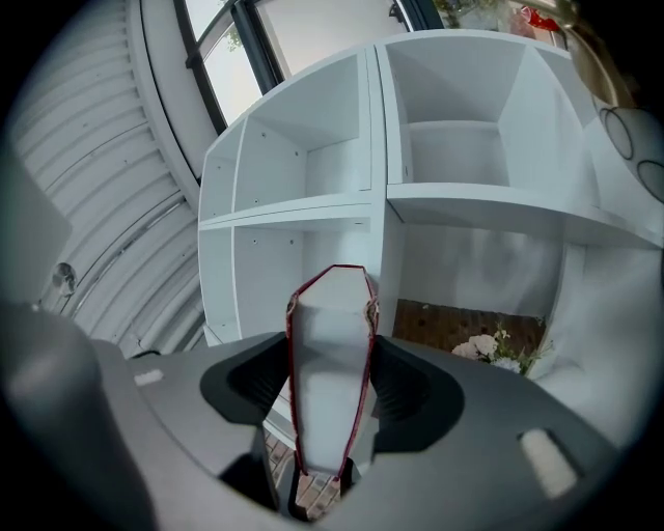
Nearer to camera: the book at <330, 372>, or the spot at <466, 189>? The book at <330, 372>
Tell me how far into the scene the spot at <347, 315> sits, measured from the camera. 3.1 inches
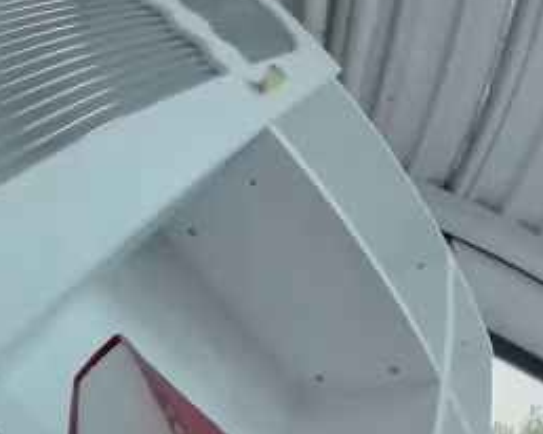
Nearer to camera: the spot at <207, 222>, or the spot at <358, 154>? The spot at <207, 222>
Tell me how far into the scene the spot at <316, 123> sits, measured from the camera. 24.4 inches
